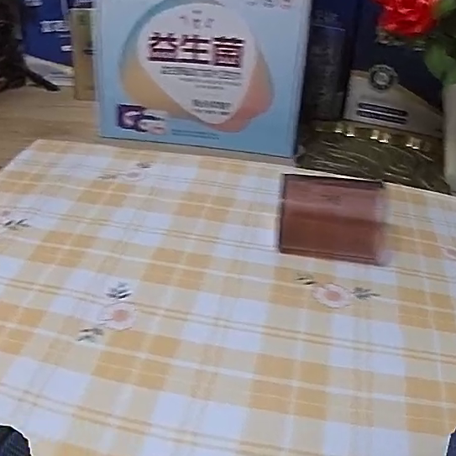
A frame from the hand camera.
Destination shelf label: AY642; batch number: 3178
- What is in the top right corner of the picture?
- A red flower
- What's the straight distance from the checked tablecloth at (154, 376) over to the thing at (332, 219) (centimeters)?
- 19.6 centimeters
- Which is farther from the spot the photo was taken from, the thing at (332, 219) or the checked tablecloth at (154, 376)?
- the thing at (332, 219)
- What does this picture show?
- A small reddish-brown box-like object sits on a yellow and white checked tablecloth, with a light blue box, other packages and a red flower behind it.
- Width across the thing at (332, 219), please. I need it in centimeters.
- 8.9 centimeters
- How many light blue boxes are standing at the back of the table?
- One
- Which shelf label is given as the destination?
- The destination shelf label is AY642.
